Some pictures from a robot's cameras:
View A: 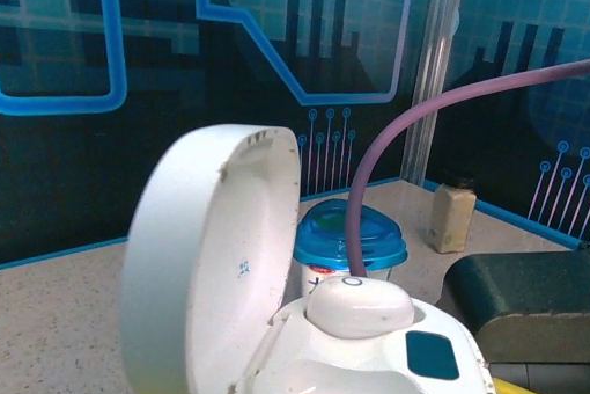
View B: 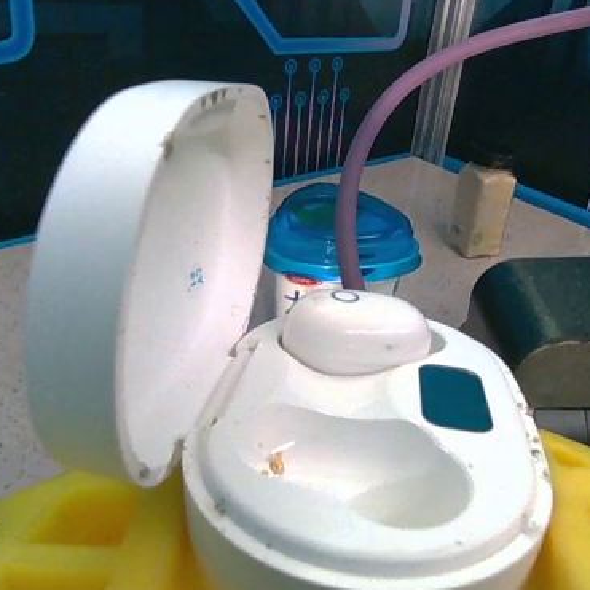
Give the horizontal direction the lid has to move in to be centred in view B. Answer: right
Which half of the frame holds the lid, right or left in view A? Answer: left
